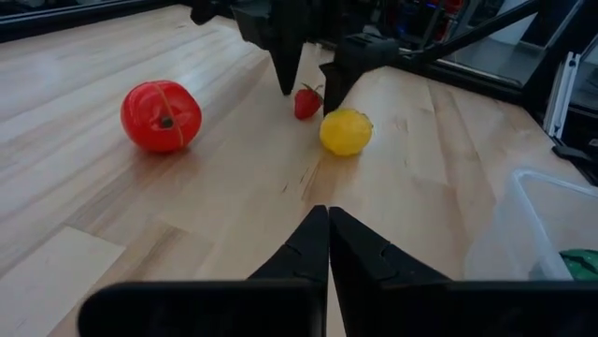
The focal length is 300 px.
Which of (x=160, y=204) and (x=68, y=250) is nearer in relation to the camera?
(x=68, y=250)

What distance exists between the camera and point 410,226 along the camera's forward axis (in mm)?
253

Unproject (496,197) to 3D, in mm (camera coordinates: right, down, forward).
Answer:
(206, 27, 316)

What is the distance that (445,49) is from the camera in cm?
57.2

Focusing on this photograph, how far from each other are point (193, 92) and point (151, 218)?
7.61 inches

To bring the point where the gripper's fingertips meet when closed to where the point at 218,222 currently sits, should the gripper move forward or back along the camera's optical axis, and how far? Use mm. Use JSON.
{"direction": "forward", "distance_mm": 104}

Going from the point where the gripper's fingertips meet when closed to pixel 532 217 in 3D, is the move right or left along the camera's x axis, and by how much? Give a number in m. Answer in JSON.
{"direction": "right", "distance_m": 0.107}

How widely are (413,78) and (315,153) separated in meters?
0.368

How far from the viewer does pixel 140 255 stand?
18.1cm

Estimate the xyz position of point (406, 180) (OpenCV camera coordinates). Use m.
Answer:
(0.107, 0.009, 0.305)

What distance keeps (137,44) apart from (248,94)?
187 millimetres

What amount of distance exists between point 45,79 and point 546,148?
0.646 meters

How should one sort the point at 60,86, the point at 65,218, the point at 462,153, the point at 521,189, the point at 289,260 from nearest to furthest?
the point at 289,260 < the point at 521,189 < the point at 65,218 < the point at 60,86 < the point at 462,153

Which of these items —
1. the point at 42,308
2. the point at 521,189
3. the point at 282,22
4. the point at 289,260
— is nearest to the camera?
the point at 289,260

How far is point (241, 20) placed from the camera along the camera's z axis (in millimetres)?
274

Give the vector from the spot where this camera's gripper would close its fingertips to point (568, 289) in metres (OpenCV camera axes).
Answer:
(0.021, -0.005, -0.075)

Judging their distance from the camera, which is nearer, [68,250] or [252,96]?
[68,250]

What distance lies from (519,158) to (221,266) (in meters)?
0.410

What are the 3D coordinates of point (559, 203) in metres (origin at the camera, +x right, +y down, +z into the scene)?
(0.164, 0.020, 0.190)

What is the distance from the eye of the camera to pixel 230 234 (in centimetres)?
20.8

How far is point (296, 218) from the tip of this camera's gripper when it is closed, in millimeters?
125

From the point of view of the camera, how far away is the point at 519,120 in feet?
1.703

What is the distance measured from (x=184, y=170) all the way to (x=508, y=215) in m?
0.229

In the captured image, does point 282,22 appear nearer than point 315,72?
Yes

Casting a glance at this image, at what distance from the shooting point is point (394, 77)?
1.817ft

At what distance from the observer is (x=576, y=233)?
0.644 feet

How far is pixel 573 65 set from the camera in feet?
1.646
